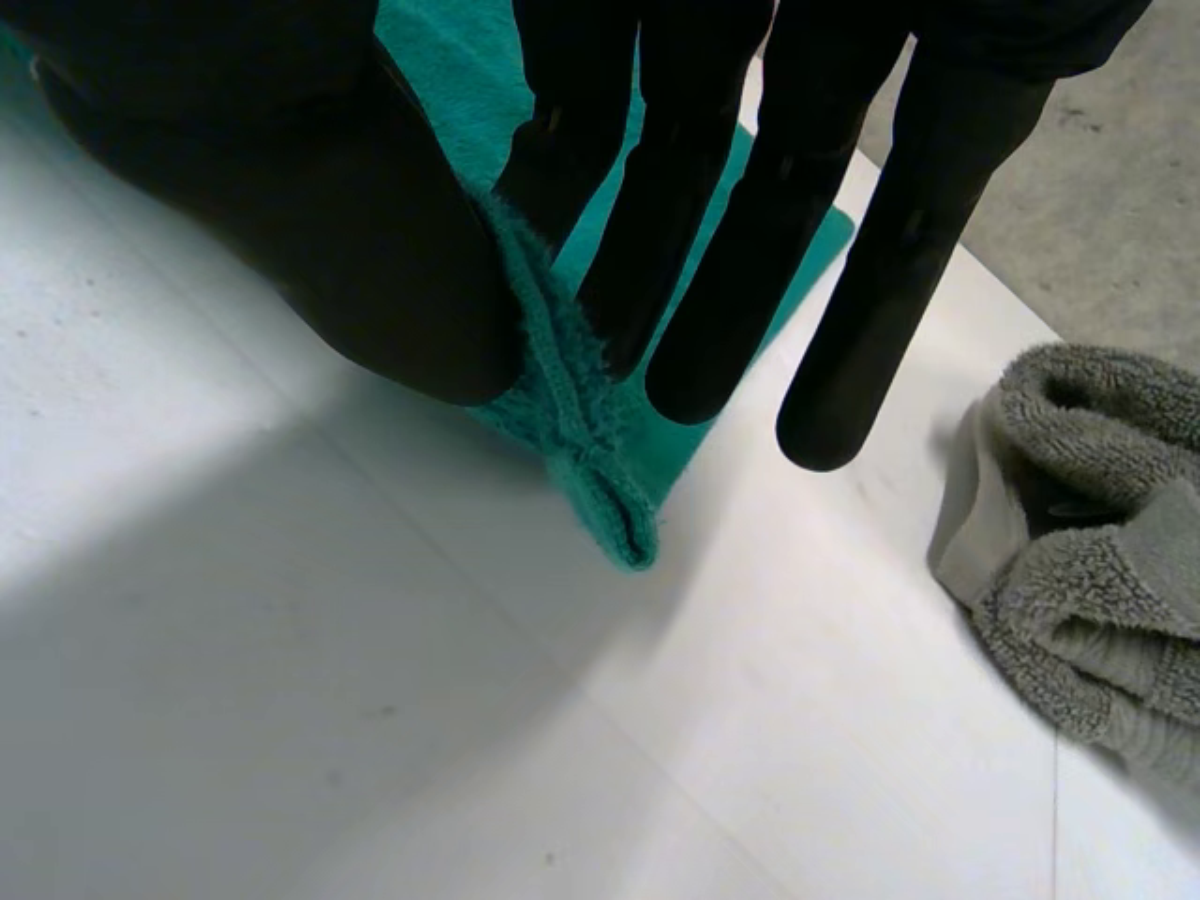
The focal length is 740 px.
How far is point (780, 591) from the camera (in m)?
0.207
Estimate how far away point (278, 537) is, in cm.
14.0
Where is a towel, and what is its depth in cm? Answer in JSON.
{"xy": [1069, 552], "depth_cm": 21.8}
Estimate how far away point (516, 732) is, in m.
0.144
